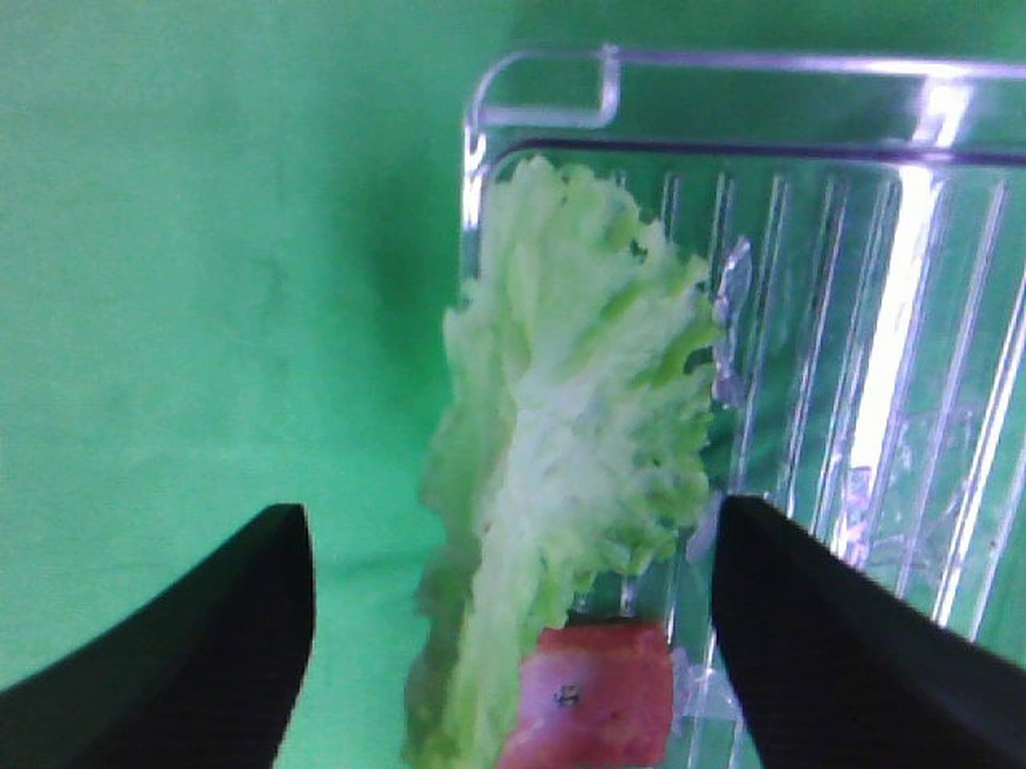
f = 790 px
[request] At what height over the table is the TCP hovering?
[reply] roughly 2.4 inches
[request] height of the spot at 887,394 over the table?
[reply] roughly 0.0 inches
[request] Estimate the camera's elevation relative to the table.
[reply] roughly 6.4 inches
